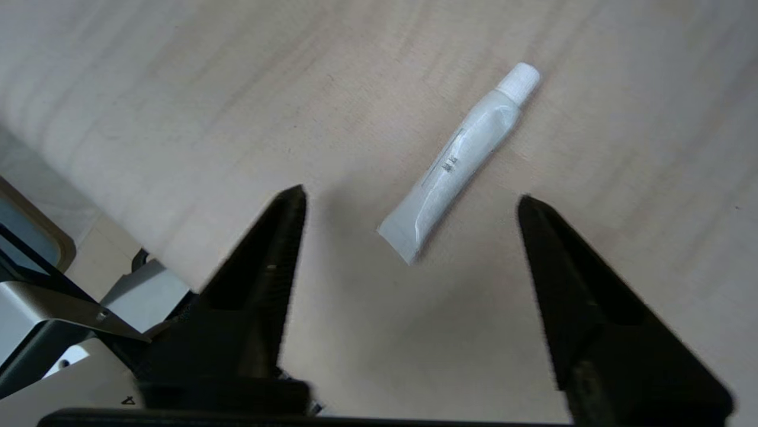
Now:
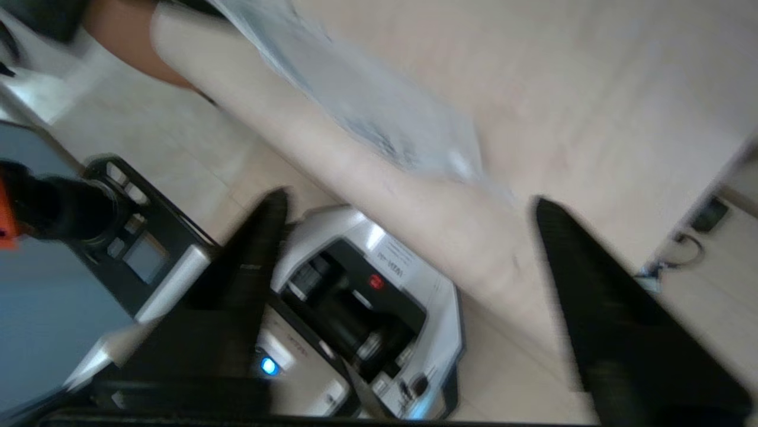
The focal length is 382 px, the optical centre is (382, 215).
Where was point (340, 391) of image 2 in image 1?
out of view
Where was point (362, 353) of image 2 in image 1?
hidden
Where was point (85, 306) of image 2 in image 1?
out of view
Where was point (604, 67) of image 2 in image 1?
[725, 62]
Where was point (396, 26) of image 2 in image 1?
out of view
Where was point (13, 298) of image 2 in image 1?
out of view
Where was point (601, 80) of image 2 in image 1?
[714, 93]
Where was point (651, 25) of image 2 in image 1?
out of view
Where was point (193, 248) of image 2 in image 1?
out of view
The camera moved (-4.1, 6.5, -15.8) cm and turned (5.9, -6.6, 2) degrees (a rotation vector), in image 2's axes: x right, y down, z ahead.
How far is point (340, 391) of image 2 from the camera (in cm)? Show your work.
Same point in image 1: out of view, so can't triangulate
Depth by eye ≈ 47.3 cm
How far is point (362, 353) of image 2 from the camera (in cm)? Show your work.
Same point in image 1: hidden, so can't triangulate
Depth by eye ≈ 89.7 cm
